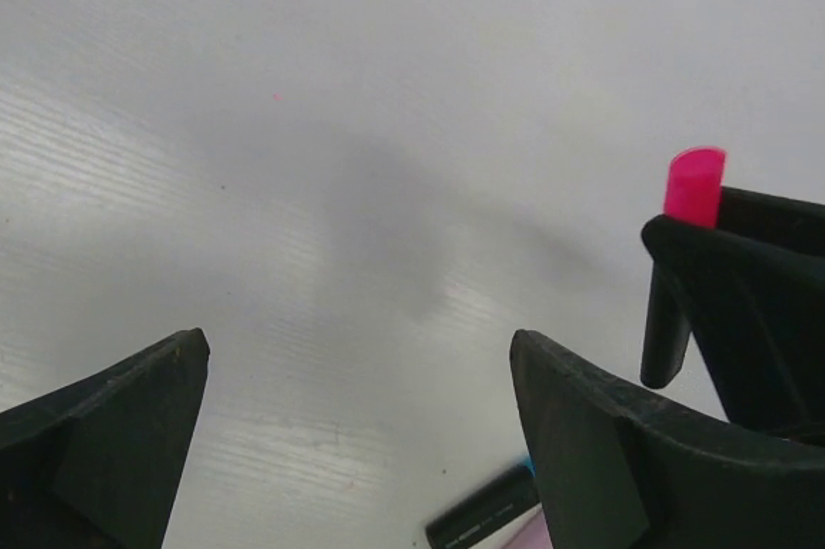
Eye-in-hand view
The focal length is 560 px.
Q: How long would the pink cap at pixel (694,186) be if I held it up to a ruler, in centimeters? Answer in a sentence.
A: Measured along its longest side, the pink cap at pixel (694,186) is about 2.7 cm.
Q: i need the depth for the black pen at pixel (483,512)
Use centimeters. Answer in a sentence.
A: The distance from the camera to the black pen at pixel (483,512) is 32.7 cm.
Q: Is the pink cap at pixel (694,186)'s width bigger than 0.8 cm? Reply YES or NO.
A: YES
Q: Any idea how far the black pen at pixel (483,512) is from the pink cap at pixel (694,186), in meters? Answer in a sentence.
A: The pink cap at pixel (694,186) lies at a distance from the black pen at pixel (483,512) of about 0.222 m.
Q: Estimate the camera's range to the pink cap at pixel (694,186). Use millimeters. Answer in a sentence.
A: The depth of the pink cap at pixel (694,186) is 189 mm.
